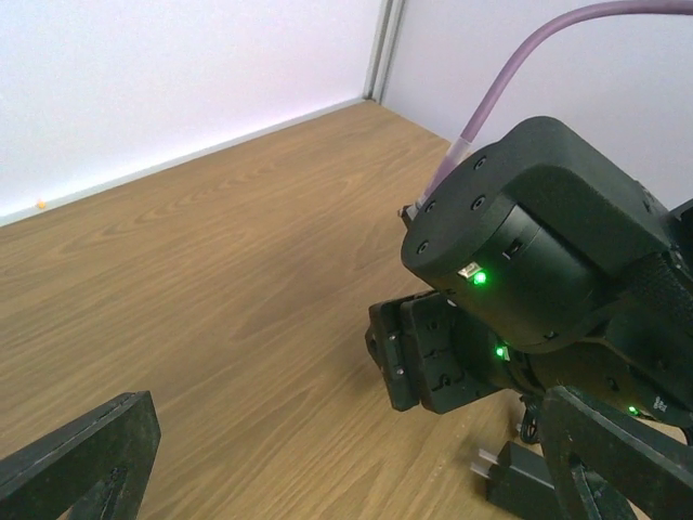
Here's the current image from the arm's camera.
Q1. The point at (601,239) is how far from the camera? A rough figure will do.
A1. 13 cm

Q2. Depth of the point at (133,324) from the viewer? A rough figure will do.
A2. 33 cm

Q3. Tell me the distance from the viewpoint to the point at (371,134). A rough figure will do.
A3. 61 cm

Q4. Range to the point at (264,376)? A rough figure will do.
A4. 31 cm

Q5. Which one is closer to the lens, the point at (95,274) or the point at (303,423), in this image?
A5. the point at (303,423)

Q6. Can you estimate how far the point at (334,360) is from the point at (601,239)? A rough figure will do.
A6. 24 cm

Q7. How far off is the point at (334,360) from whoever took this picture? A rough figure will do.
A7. 33 cm

